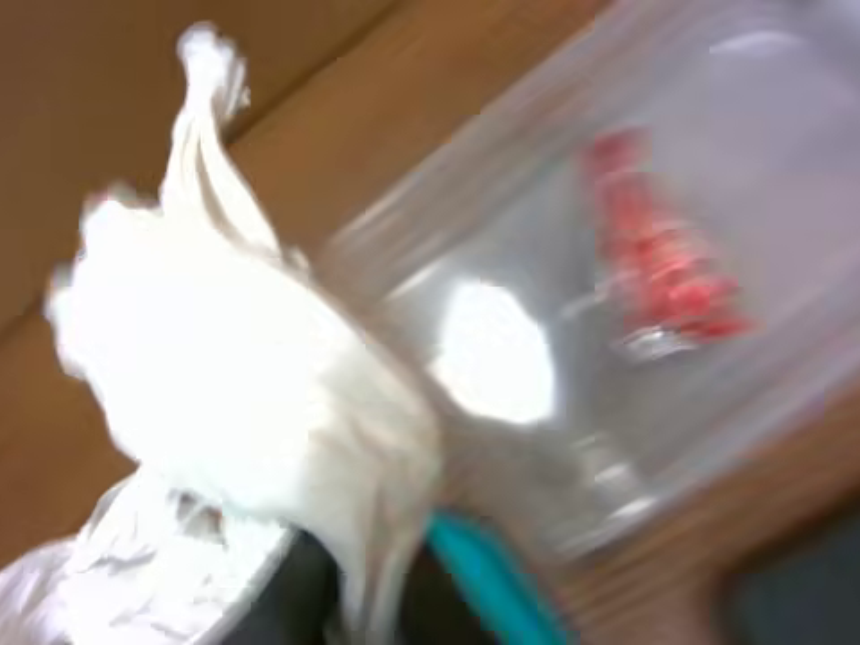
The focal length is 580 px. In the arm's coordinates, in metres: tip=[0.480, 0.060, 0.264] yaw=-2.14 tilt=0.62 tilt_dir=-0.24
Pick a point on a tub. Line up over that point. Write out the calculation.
Tub: at (796, 233)
Going straight down, the gripper lands at: (460, 444)
Gap right in the image ≈ 0.192 m
Gap up in the image ≈ 0.121 m
Image right, in the arm's axes = (cos(yaw), sin(yaw)) = (cos(-2.14), sin(-2.14)) = (-0.539, -0.842)
Image up, in the arm's axes = (-sin(yaw), cos(yaw)) = (0.842, -0.539)
Move = gap right · image right + gap up · image up = 0.192 · (-0.539, -0.842) + 0.121 · (0.842, -0.539) = (-0.002, -0.227) m
New position = tip + move = (0.480, 0.060) + (-0.002, -0.227) = (0.478, -0.167) m
Length of the move = √((-0.002)² + (-0.227)²) = 0.227 m
Lined up already (within 0.02 m)? 0.227 ≥ 0.02, so no
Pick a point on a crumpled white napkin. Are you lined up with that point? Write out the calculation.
Crumpled white napkin: at (240, 387)
Going straight down, the gripper lands at: (460, 444)
Gap right in the image ≈ -0.012 m
Gap up in the image ≈ 0.023 m
Image right, in the arm's axes = (cos(yaw), sin(yaw)) = (cos(-2.14), sin(-2.14)) = (-0.539, -0.842)
Image up, in the arm's axes = (-sin(yaw), cos(yaw)) = (0.842, -0.539)
Move = gap right · image right + gap up · image up = -0.012 · (-0.539, -0.842) + 0.023 · (0.842, -0.539) = (0.026, -0.002) m
New position = tip + move = (0.480, 0.060) + (0.026, -0.002) = (0.506, 0.058) m
Length of the move = √(0.026² + (-0.002)²) = 0.026 m
Lined up (within 0.02 m)? 0.026 ≥ 0.02, so no
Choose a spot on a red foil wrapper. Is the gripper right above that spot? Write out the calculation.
Red foil wrapper: at (660, 269)
Going straight down, the gripper lands at: (460, 444)
Gap right in the image ≈ 0.120 m
Gap up in the image ≈ 0.104 m
Image right, in the arm's axes = (cos(yaw), sin(yaw)) = (cos(-2.14), sin(-2.14)) = (-0.539, -0.842)
Image up, in the arm's axes = (-sin(yaw), cos(yaw)) = (0.842, -0.539)
Move = gap right · image right + gap up · image up = 0.120 · (-0.539, -0.842) + 0.104 · (0.842, -0.539) = (0.023, -0.157) m
New position = tip + move = (0.480, 0.060) + (0.023, -0.157) = (0.503, -0.097) m
Length of the move = √(0.023² + (-0.157)²) = 0.159 m
Lined up (within 0.02 m)? 0.159 ≥ 0.02, so no
